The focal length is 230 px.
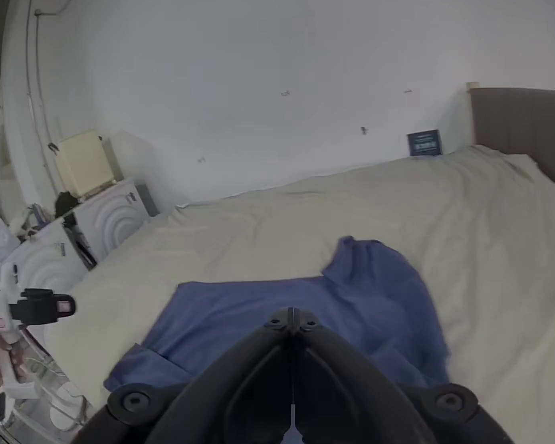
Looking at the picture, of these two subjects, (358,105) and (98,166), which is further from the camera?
(98,166)

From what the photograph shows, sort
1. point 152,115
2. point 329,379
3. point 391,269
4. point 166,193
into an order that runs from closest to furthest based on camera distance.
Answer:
point 329,379
point 391,269
point 152,115
point 166,193

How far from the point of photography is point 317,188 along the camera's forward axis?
942 mm

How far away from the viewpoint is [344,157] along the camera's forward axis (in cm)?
112.0

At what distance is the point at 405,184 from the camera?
711 mm

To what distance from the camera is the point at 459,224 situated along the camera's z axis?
0.42m

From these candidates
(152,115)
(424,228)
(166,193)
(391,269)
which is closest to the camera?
(391,269)

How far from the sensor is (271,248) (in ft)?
2.10

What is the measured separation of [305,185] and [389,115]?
0.56m

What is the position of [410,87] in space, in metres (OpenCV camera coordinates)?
(0.646, -0.655, 0.849)

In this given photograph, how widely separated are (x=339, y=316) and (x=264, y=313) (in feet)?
0.49

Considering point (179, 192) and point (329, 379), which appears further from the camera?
point (179, 192)

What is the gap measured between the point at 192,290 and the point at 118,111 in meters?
1.65

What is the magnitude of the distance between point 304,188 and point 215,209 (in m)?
0.47

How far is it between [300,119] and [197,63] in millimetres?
712

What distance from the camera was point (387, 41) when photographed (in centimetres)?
76.9

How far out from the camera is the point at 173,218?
4.053 feet

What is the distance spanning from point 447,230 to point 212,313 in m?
0.57

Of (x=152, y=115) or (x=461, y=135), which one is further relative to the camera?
(x=152, y=115)

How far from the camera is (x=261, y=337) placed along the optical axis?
0.08 m

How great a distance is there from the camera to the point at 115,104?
1.33 meters

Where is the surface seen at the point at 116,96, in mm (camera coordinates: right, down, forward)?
(-1268, -945, 1291)

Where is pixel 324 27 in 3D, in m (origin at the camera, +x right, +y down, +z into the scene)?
(0.217, -0.950, 0.818)
